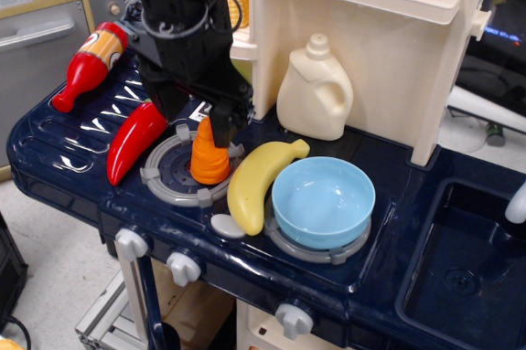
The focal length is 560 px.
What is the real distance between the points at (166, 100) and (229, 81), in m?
0.073
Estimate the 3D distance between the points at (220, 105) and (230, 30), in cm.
5.1
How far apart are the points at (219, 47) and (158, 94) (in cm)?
6.2
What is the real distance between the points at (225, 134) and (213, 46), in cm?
6.2
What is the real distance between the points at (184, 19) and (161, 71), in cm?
7.9
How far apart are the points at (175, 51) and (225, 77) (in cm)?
3.7
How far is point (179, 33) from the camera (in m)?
0.322
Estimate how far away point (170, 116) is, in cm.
42.5
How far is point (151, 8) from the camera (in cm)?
32.2
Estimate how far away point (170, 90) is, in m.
0.410
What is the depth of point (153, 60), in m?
0.374
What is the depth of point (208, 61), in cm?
36.3
